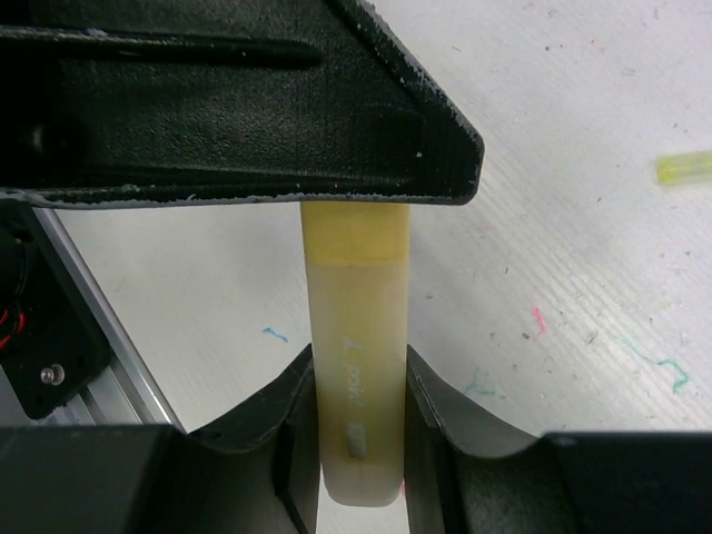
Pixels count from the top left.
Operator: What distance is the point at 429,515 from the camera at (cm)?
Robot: 7.4 centimeters
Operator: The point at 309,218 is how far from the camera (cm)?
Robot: 9.1 centimeters
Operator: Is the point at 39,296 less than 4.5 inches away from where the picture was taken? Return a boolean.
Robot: False
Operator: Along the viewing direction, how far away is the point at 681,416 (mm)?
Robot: 192 millimeters
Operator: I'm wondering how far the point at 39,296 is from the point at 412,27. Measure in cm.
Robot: 28.5 centimeters
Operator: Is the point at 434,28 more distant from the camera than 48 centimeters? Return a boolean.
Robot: False
